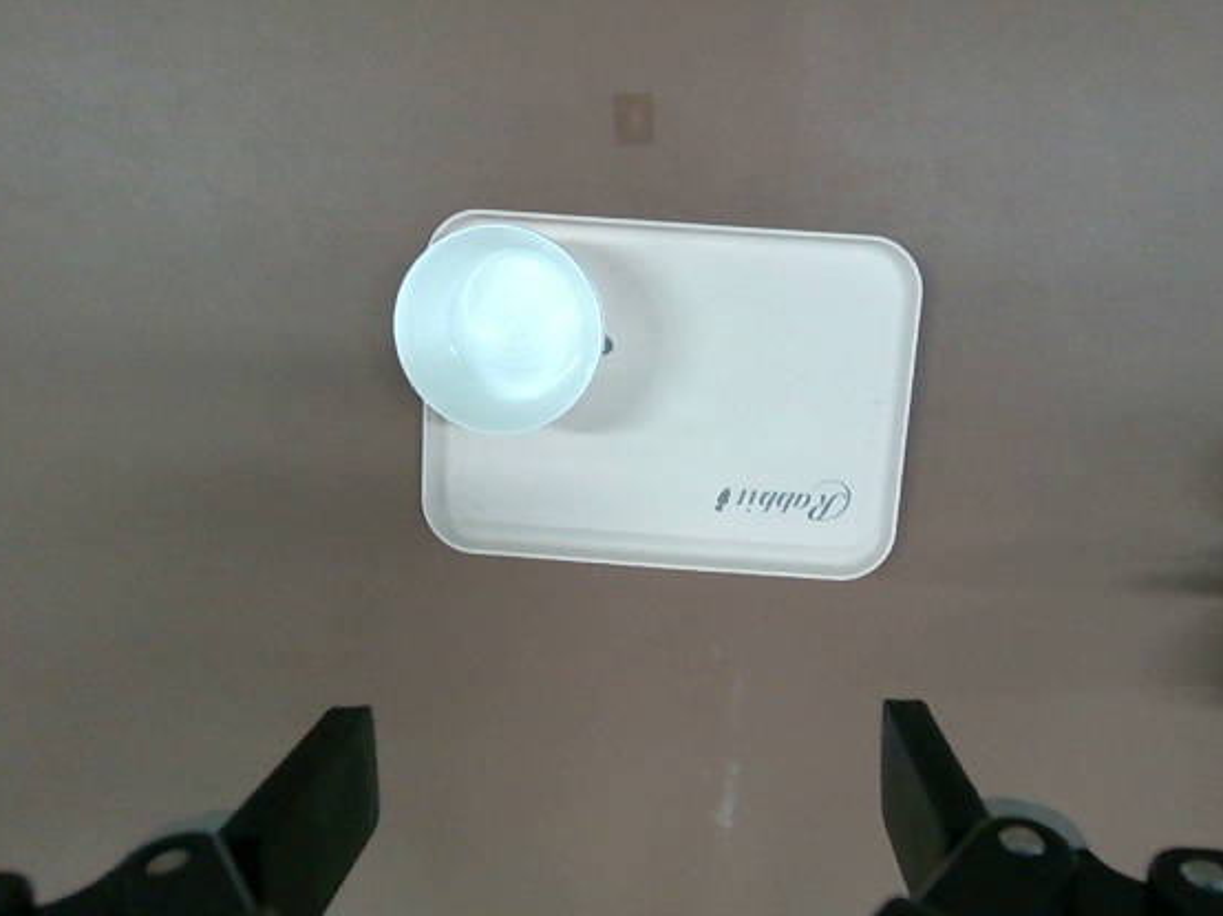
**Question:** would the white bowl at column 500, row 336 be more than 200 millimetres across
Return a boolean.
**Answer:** false

